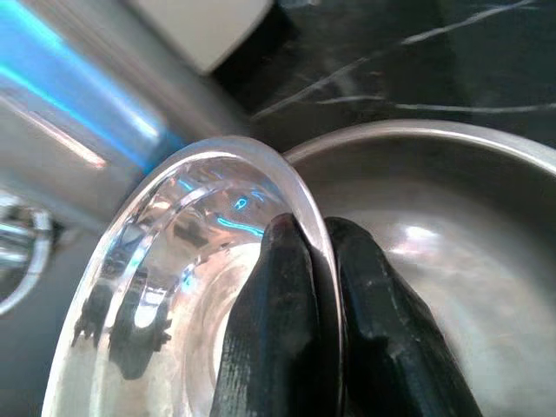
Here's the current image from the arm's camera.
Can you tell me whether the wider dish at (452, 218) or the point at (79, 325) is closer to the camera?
the wider dish at (452, 218)

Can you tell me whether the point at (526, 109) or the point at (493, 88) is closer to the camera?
the point at (526, 109)

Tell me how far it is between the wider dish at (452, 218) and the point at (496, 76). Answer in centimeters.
approximately 8.4 cm

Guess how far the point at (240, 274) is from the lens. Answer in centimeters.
approximately 14.7 cm

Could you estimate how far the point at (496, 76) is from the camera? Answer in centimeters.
approximately 16.1 cm

